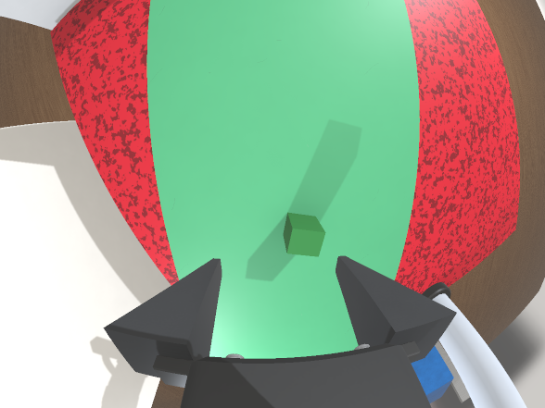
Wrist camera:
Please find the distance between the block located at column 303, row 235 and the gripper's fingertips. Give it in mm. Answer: ~114 mm.
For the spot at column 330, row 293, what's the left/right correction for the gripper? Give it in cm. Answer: 9.7 cm right.
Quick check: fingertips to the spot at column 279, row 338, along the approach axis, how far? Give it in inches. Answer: ~5.7 in.
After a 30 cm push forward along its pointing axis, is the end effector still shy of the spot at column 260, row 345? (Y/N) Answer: N.
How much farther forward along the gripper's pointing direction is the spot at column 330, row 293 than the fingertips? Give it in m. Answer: ~0.146 m.
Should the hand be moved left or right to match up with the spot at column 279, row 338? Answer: Right.
